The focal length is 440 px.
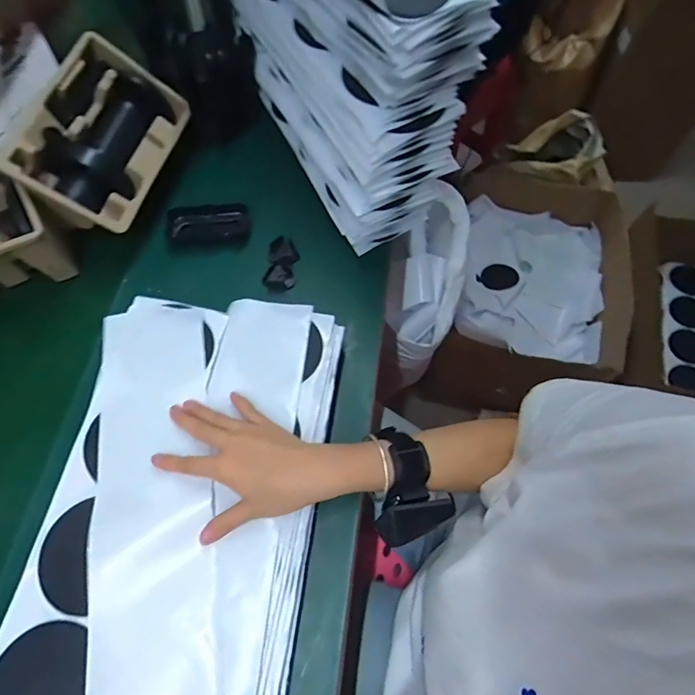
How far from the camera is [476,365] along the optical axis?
3.527 feet

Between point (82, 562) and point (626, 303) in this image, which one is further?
point (626, 303)

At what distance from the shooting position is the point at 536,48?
1.23 metres

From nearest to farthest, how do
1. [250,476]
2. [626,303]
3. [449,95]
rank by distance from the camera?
[250,476]
[449,95]
[626,303]

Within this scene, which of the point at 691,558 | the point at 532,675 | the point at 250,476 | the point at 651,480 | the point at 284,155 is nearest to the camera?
the point at 691,558

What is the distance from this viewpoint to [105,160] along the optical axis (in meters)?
0.56

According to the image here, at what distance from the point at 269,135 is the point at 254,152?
0.114 ft

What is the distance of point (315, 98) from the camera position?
19.79 inches

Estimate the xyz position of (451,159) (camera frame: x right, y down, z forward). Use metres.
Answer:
(0.120, -0.217, 0.511)

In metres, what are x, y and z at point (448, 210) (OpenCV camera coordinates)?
(0.205, -0.279, 0.900)

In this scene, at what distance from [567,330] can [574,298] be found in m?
0.09

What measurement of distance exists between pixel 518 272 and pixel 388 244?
0.69 m

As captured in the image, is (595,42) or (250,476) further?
(595,42)

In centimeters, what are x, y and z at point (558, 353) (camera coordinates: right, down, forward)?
(53.1, 1.5, 112.7)

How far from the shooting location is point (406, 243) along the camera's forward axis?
97.2 cm

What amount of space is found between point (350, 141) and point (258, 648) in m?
0.49

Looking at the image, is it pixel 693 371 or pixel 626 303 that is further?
pixel 693 371

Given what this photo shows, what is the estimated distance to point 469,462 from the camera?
0.42 meters

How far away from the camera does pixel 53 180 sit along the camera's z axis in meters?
0.56

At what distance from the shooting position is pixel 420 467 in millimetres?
407

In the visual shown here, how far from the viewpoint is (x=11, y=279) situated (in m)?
0.58

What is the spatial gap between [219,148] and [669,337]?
1.23 metres

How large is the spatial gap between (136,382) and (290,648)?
291mm
